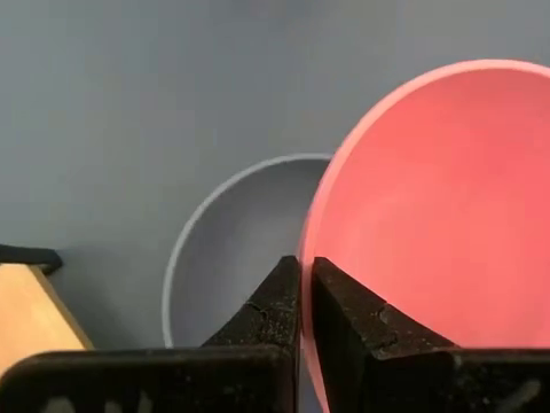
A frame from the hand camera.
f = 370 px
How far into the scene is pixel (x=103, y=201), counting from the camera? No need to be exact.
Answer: 10in, roughly.
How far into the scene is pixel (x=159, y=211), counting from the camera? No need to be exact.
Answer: 10in, roughly.
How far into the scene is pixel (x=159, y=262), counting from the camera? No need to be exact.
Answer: 10in, roughly.
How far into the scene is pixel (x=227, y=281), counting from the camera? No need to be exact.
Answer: 10in, roughly.
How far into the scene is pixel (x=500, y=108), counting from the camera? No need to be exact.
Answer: 5in, roughly.
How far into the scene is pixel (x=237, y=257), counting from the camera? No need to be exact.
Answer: 10in, roughly.
